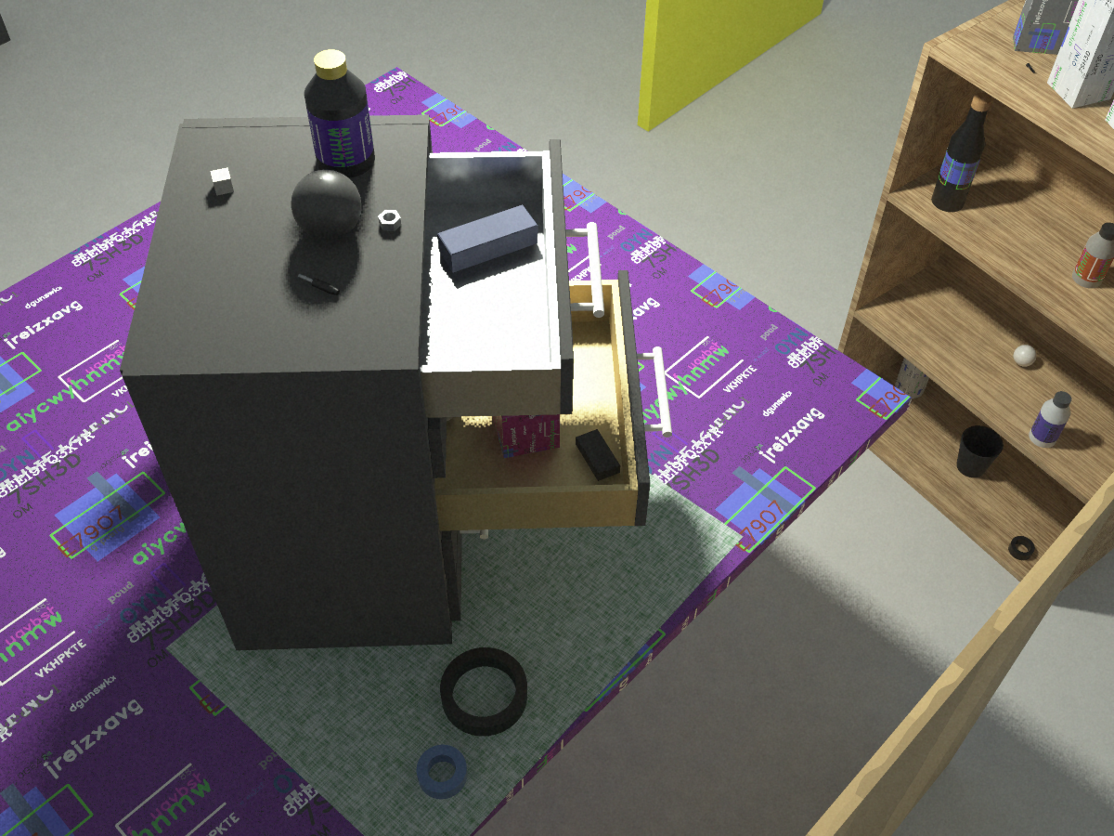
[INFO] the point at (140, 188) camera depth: 10.6 feet
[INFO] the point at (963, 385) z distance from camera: 7.9 feet
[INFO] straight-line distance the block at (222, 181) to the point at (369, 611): 1.7 feet
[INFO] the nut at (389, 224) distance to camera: 3.9 feet
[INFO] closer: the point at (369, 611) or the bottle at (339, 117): the bottle at (339, 117)
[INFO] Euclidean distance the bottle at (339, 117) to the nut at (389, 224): 0.4 feet
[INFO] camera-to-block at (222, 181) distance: 4.0 feet
